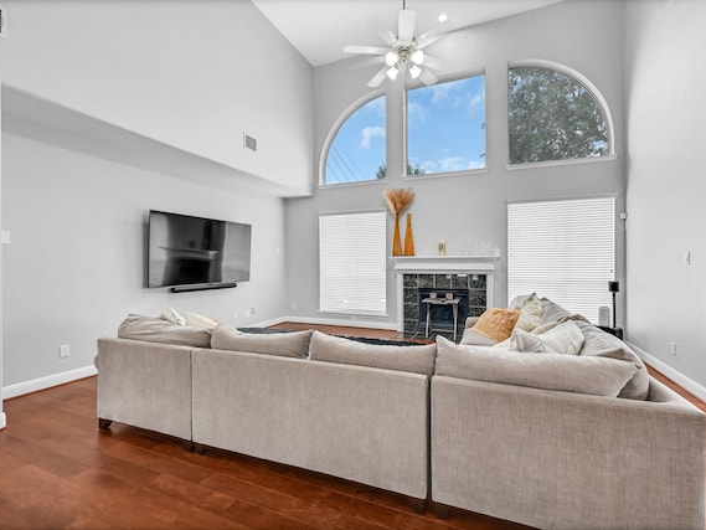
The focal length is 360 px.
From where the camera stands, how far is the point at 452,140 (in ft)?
19.5

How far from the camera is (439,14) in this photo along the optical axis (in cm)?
535

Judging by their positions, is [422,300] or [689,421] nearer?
[689,421]

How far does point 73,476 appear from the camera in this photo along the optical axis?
2094mm

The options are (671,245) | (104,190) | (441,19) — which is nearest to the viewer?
(671,245)

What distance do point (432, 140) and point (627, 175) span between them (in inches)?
112

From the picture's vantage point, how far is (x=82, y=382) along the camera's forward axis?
3.77m

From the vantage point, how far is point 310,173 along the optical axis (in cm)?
681

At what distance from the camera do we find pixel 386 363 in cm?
187

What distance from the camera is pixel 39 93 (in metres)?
2.96

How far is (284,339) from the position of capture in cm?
217

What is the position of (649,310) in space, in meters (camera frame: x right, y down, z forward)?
(3.39, 0.52, 4.02)

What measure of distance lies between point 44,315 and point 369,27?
5.63m

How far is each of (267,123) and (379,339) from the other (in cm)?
369

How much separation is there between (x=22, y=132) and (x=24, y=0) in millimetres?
1084

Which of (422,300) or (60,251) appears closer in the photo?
(60,251)

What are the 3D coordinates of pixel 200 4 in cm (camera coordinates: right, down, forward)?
(-182, -312, 446)

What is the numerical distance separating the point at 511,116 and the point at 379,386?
17.3ft

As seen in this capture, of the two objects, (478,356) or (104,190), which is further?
(104,190)

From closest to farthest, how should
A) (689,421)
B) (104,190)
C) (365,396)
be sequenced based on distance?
1. (689,421)
2. (365,396)
3. (104,190)

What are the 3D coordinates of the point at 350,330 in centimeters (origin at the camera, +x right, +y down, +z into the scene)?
(-3, 112, 620)

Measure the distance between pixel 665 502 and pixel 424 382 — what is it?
3.22ft

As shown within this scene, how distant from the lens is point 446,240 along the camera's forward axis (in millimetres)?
5856
